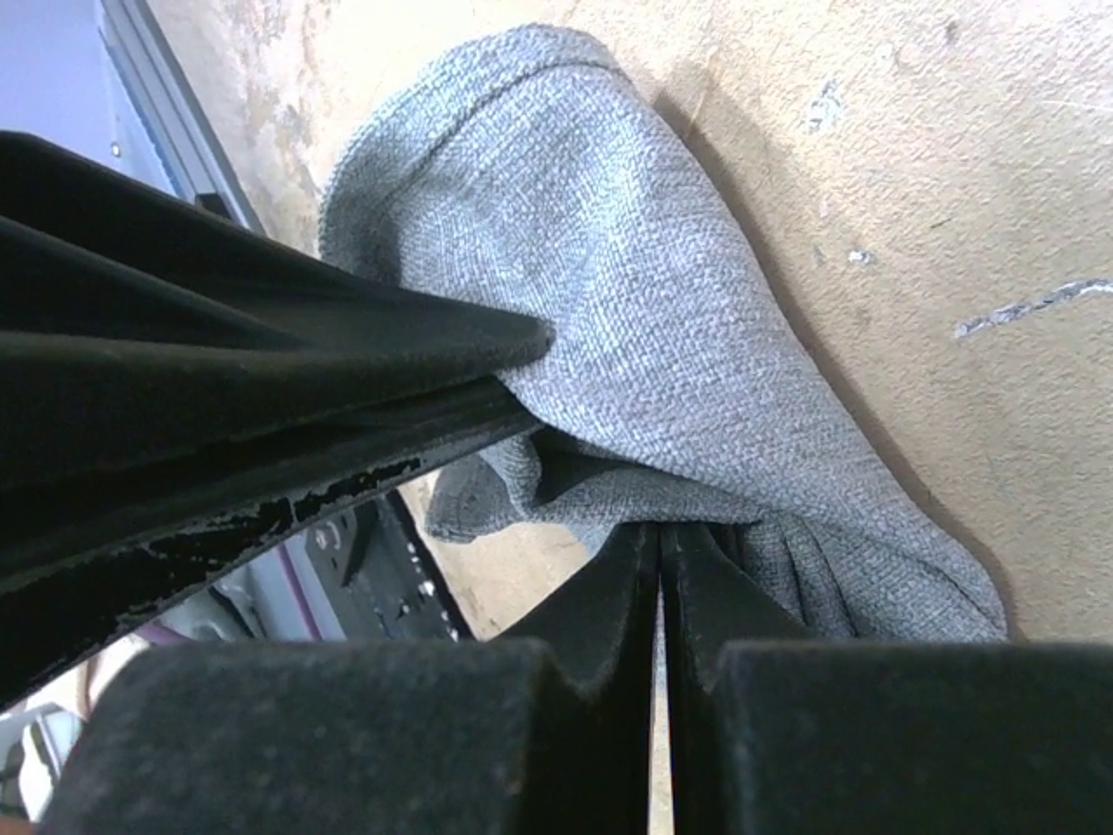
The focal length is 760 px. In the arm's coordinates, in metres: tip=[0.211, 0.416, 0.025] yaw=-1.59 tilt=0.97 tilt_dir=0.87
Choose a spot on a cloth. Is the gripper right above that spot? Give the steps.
Cloth: at (522, 199)
Spot straight below the gripper: (705, 489)
Gap right in the image ≈ -0.002 m
Gap up in the image ≈ 0.060 m
Image right, in the arm's axes = (cos(yaw), sin(yaw)) = (cos(-1.59), sin(-1.59)) = (-0.019, -1.000)
Image up, in the arm's axes = (-sin(yaw), cos(yaw)) = (1.000, -0.019)
Move = gap right × image right + gap up × image up = -0.002 × (-0.019, -1.000) + 0.060 × (1.000, -0.019) = (0.060, 0.001) m
Goal = tip + move = (0.211, 0.416) + (0.060, 0.001) = (0.271, 0.417) m
Length of the move = √(0.060² + 0.001²) = 0.060 m
Lined up (within 0.02 m)? 0.060 ≥ 0.02, so no
